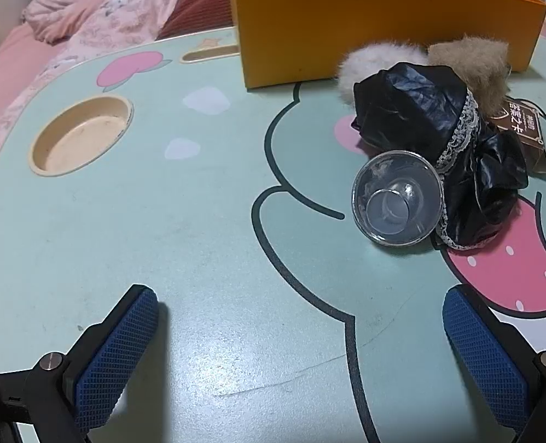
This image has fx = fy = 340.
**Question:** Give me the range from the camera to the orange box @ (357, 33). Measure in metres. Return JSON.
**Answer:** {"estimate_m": 0.170}

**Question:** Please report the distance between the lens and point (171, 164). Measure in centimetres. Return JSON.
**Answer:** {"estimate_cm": 16.5}

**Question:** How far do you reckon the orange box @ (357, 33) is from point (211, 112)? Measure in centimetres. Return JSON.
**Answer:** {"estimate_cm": 9.8}

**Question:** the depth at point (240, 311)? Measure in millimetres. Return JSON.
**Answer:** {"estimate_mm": 120}

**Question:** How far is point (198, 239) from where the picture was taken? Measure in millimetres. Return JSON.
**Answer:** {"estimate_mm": 139}

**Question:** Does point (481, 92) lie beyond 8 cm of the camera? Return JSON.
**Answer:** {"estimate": true}

